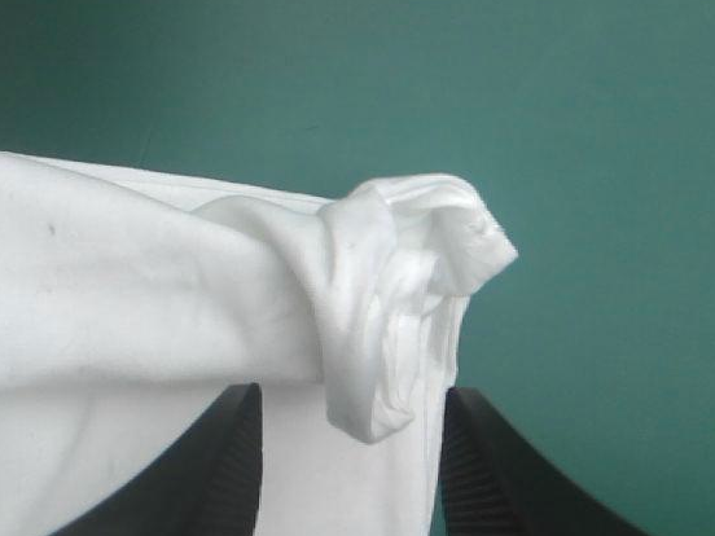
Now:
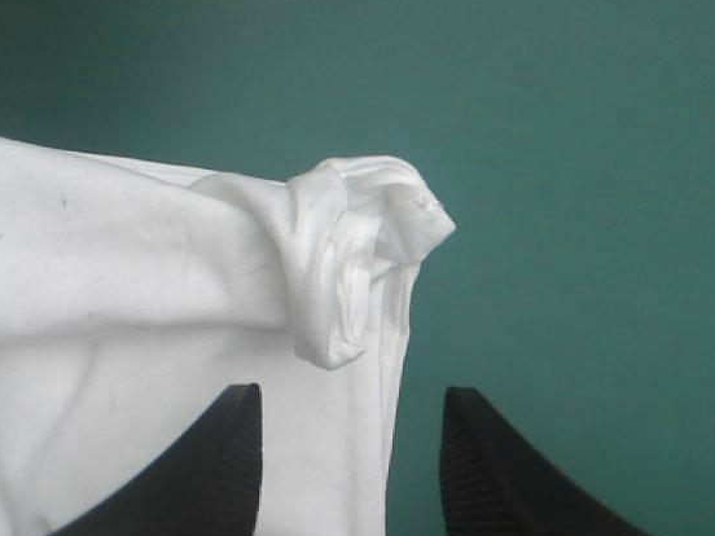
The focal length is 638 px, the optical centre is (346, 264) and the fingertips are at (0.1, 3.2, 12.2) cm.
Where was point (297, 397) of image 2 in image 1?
[328, 455]
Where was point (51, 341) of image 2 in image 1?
[37, 393]
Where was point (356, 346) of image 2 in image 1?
[403, 412]
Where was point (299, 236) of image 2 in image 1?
[338, 289]
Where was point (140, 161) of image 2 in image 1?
[139, 171]
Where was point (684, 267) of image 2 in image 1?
out of view
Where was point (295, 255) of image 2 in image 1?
[333, 313]
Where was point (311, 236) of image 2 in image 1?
[353, 288]
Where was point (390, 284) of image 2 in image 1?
[437, 318]
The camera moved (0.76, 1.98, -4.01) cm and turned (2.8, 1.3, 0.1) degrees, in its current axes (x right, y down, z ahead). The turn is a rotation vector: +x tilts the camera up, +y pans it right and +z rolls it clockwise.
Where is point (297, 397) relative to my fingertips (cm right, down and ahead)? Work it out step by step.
Same point in image 1: (328, 455)
Lens distortion: small
With the camera's turn undone = (328, 455) rotated by (-2.8, -1.3, -0.1) degrees = (313, 490)
Disparity in y = 490 - 397 = 93 px
Pixels from centre = 490 - 264 = 226 px
Depth = (focal length · move down - pixels from centre · move ahead) / disparity = (638 · 1.98 - 226 · (-4.01)) / 93 = (1263.24 - (-906.26)) / 93 = 2169.5 / 93 = 23.3 cm
Right of the camera = (x - centre x) · depth / focal length = (297 - 346) · 23.3 / 638 = -1.8 cm
Down from the camera = (y - centre y) · depth / focal length = (397 - 264) · 23.3 / 638 = 4.9 cm
Offset = (right, down, depth) - fingertips = (-1.8, 4.9, 23.3) - (0.1, 3.2, 12.2) = (-1.9, 1.7, 11.1) cm
Between the fingers? no
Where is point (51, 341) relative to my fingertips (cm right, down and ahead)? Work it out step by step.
Same point in image 1: (37, 393)
Lens distortion: small
With the camera's turn undone = (37, 393) rotated by (-2.8, -1.3, -0.1) degrees = (16, 428)
Disparity in y = 428 - 341 = 87 px
Pixels from centre = 428 - 264 = 164 px
Depth = (focal length · move down - pixels from centre · move ahead) / disparity = (638 · 1.98 - 164 · (-4.01)) / 87 = (1263.24 - (-657.64)) / 87 = 1920.88 / 87 = 22.1 cm
Right of the camera = (x - centre x) · depth / focal length = (51 - 346) · 22.1 / 638 = -10.2 cm
Down from the camera = (y - centre y) · depth / focal length = (341 - 264) · 22.1 / 638 = 2.7 cm
Offset = (right, down, depth) - fingertips = (-10.2, 2.7, 22.1) - (0.1, 3.2, 12.2) = (-10.3, -0.5, 9.9) cm
Between the fingers? no
